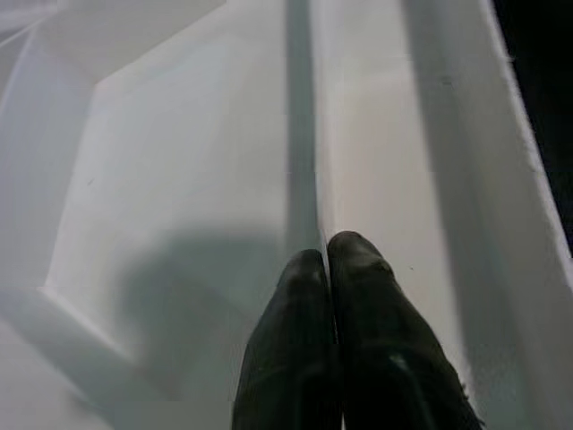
1. The spot at (399, 164) is how far from the camera in m? Reply in plain English.
Seen from the camera, the spot at (399, 164) lies at a depth of 0.127 m.
2. Which is farther away in this picture, the spot at (267, 19) or the spot at (403, 183)? Reply in plain English.
Comparing the spot at (267, 19) with the spot at (403, 183), the object at greater depth is the spot at (267, 19).
3. Relative to the camera, is the spot at (500, 263) farther off than the spot at (269, 165)? True or false?
false
4. Can you tell how far the spot at (438, 60) is from the camera in m? Reply in plain English.
From the viewpoint of this photo, the spot at (438, 60) is 0.134 m away.
5. Depth to the spot at (403, 146), please. (in m) Reply in plain English.
The distance from the camera to the spot at (403, 146) comes out to 0.129 m.
6. How far apart are the spot at (267, 19) and the spot at (438, 60) in real space, point to point in m? Reply in plain English.
The spot at (438, 60) lies at a distance from the spot at (267, 19) of about 0.089 m.
